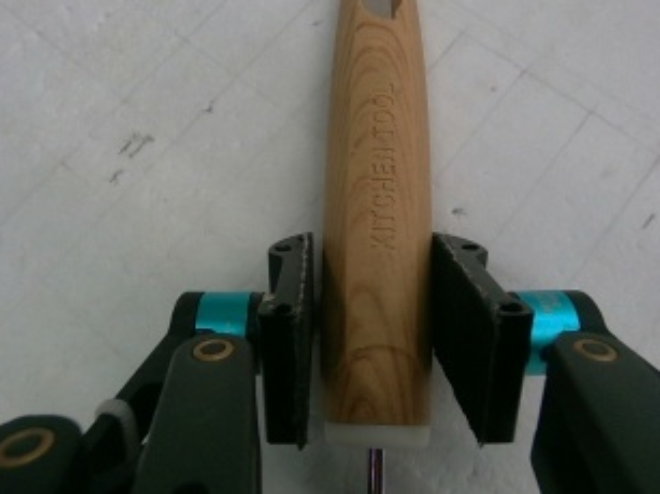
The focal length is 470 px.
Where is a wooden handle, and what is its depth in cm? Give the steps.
Location: (377, 353)
Opposite edges: (326, 211), (429, 213)
Size in pixels = sqrt((429 - 326)^2 + (213 - 211)^2) = 103 px
Actual size ≈ 2.0 cm
Depth = focal length * actual size / size in pixels = 470 * 2.0 / 103 = 9.1 cm
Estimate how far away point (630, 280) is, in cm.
10.4
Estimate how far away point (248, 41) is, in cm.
12.5
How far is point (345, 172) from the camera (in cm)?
9.3
